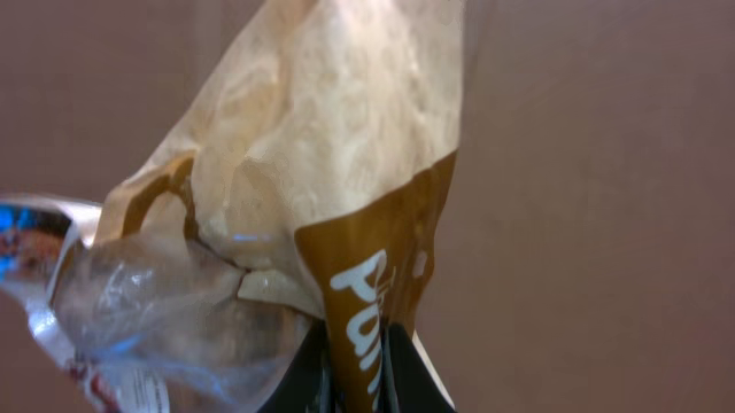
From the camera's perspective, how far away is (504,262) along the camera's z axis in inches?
8.52

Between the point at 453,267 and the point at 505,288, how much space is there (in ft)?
0.112

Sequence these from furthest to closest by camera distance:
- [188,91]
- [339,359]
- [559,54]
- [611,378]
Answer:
[611,378] > [188,91] > [559,54] > [339,359]

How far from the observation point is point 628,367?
9.02 inches

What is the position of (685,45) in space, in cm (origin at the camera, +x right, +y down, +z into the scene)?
(14.9, -7.4, 17.1)

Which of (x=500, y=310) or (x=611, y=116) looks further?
(x=500, y=310)

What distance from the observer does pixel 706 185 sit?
0.623 feet

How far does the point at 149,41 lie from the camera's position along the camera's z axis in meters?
0.201

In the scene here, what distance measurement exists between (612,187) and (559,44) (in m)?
0.080

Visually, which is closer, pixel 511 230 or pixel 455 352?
pixel 511 230

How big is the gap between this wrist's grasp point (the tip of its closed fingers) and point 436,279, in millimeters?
137

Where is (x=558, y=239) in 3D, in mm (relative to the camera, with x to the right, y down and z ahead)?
(109, 19, 208)

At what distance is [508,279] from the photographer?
0.220 metres

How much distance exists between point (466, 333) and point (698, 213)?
14.1 centimetres

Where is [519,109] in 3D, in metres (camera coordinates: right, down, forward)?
(0.079, -0.049, 0.189)

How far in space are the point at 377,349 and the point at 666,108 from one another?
0.196 meters

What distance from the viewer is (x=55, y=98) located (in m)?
0.218

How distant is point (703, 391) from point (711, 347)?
0.033 metres

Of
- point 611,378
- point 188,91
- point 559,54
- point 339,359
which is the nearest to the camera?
point 339,359

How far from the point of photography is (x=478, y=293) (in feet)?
0.736

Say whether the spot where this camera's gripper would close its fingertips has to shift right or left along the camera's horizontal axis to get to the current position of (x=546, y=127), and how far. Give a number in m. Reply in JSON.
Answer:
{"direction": "right", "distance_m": 0.093}

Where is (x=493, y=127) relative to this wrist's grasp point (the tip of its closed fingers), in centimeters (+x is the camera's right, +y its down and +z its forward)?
(6.7, -7.5, 9.9)

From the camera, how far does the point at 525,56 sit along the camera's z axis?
0.594ft

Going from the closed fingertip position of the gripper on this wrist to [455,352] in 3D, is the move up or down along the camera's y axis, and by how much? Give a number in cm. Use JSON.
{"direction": "down", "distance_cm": 6.0}

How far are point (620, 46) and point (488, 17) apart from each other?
64mm

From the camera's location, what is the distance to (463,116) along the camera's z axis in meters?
0.193

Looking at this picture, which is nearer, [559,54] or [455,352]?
[559,54]
